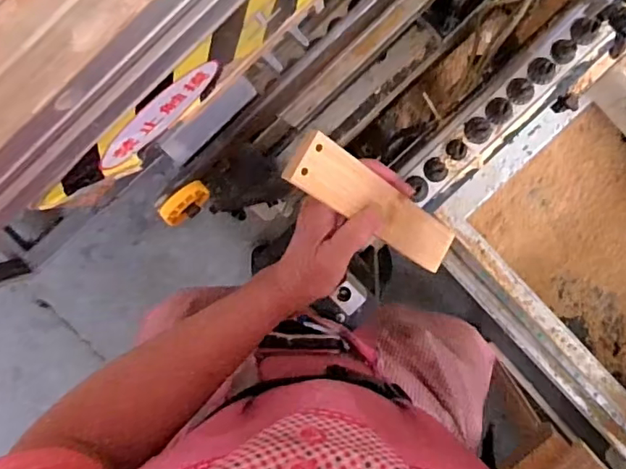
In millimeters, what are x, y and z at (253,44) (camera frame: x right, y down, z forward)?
(-41, -138, 385)

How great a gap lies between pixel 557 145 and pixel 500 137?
0.85m

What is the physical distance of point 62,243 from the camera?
141.0 centimetres

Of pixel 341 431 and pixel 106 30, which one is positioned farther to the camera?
pixel 341 431

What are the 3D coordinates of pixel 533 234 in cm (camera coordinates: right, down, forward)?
(58.6, -0.1, 135.9)

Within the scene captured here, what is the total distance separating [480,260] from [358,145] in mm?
360

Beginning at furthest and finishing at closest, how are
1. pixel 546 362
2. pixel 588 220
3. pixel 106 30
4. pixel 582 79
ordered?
pixel 588 220 → pixel 546 362 → pixel 582 79 → pixel 106 30

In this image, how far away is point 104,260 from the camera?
1423 mm

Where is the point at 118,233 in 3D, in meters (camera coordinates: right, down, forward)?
(-0.476, -0.006, 1.393)

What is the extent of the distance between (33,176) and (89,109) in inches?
2.05

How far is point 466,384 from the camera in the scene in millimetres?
682

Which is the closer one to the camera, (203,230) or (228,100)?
(228,100)

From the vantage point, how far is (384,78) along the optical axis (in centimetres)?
90.2

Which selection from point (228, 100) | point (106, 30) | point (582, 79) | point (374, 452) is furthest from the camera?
point (582, 79)

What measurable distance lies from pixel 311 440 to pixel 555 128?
1.22 metres

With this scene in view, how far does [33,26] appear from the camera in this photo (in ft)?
0.82

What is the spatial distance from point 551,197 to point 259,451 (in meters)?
1.28

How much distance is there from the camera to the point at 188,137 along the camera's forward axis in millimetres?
499

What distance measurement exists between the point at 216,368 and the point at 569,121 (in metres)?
1.16

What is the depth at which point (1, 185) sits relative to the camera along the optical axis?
0.967 feet

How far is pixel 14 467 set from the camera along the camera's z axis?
0.35 m

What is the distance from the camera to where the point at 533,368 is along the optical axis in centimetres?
113.6

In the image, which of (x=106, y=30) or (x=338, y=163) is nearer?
(x=106, y=30)
